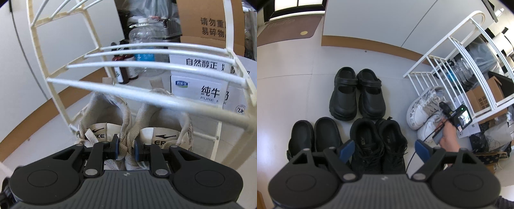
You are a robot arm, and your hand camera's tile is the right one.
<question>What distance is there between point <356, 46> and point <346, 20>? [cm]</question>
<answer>Just about 20.3 centimeters.</answer>
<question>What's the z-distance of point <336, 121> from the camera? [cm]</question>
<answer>It's roughly 45.5 centimeters from the lens.</answer>
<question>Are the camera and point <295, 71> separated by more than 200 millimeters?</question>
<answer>yes</answer>
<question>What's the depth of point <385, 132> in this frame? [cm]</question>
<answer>Point <385, 132> sits about 46.7 centimeters away.</answer>
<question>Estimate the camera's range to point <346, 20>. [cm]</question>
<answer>Looks like 43.1 centimeters.</answer>
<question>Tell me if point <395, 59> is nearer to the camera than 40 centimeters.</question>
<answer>no</answer>
